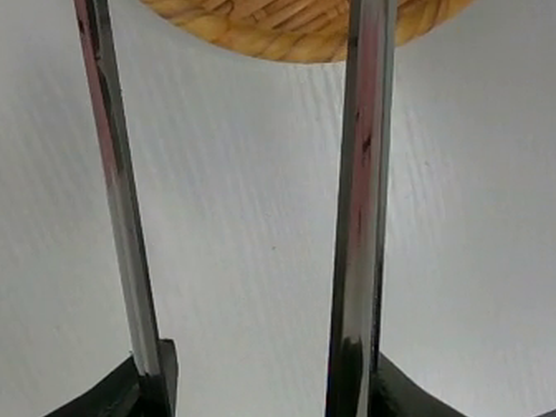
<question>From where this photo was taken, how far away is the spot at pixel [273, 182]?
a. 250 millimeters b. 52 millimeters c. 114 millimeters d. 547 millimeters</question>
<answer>a. 250 millimeters</answer>
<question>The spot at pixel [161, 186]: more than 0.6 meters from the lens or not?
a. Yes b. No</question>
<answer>b. No</answer>
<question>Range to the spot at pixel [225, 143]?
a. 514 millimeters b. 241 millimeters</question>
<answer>b. 241 millimeters</answer>
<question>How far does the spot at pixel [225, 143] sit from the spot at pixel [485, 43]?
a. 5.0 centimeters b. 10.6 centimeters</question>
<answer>b. 10.6 centimeters</answer>
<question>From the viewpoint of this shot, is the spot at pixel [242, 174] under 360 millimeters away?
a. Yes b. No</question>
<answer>a. Yes</answer>
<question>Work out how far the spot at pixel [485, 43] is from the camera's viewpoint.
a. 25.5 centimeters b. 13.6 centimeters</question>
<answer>a. 25.5 centimeters</answer>
